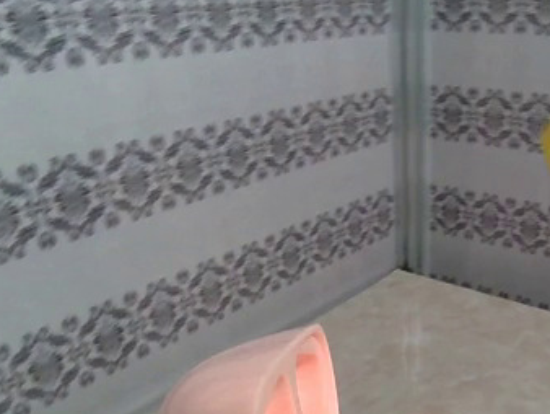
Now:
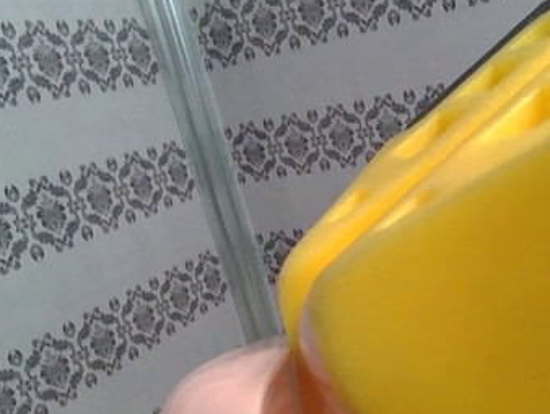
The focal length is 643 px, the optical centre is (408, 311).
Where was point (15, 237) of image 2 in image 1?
[233, 20]
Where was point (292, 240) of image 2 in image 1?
[465, 98]
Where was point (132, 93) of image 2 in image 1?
out of view
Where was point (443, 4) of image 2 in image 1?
out of view
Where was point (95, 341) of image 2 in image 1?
[273, 140]
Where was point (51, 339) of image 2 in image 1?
[240, 125]
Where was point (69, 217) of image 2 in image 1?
[279, 16]
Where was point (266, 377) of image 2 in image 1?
moved
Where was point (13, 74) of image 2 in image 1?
out of view
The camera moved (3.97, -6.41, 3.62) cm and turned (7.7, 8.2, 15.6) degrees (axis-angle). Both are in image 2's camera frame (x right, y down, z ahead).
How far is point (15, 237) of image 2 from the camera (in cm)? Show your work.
Same point in image 1: (233, 20)
Lens distortion: too large to triangulate
Estimated depth: about 56.7 cm
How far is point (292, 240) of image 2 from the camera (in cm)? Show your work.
Same point in image 1: (465, 98)
Lens distortion: small
With the camera's turn undone = (465, 98) rotated by (-7.7, -8.2, -15.6) degrees = (327, 194)
Shift in y = 194 - 240 = -46 px
Pixels from centre = 194 - 311 = -117 px
Depth = (focal length * move down - pixels from centre * move ahead) / shift = (643 * (-6.41) - (-117) * 3.62) / (-46) = (-4121.63 - (-423.54)) / (-46) = -3698.09 / (-46) = 80.4 cm
